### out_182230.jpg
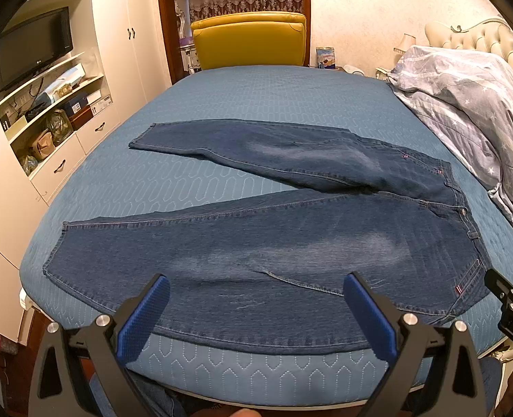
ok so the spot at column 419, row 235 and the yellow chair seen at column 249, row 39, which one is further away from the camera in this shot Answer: The yellow chair seen at column 249, row 39 is further away.
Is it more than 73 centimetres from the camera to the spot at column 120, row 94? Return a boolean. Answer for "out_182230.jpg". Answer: true
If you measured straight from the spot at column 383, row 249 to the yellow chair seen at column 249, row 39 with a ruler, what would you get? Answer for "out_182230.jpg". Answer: It's about 157.2 centimetres.
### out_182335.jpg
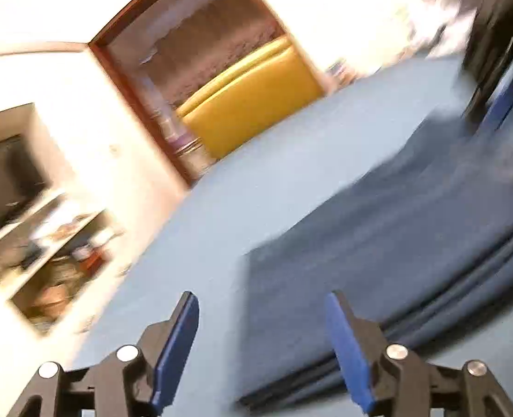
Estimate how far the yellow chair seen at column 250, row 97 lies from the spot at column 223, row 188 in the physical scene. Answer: 90.5 centimetres or so.
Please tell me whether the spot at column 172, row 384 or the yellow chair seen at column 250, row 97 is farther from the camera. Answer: The yellow chair seen at column 250, row 97 sits farther back.
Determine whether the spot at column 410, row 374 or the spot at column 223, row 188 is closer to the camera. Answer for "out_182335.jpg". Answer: The nearer one is the spot at column 410, row 374.
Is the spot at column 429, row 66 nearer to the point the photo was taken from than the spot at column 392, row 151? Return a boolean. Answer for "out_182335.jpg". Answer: false
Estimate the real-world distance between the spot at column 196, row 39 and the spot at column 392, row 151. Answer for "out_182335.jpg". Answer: Roughly 301.1 centimetres in a straight line.
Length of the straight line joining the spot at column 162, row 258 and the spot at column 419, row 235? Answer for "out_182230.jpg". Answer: About 44.8 centimetres.
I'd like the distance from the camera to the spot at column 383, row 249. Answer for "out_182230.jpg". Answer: Approximately 30.0 centimetres.
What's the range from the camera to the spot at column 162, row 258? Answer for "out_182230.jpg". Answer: The depth is 31.2 centimetres.
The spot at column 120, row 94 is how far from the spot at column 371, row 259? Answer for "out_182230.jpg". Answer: Looks like 218.4 centimetres.
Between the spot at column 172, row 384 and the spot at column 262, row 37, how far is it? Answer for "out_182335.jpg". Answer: Straight line: 314.0 centimetres.
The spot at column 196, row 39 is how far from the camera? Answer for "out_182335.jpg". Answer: It's 276.7 centimetres away.
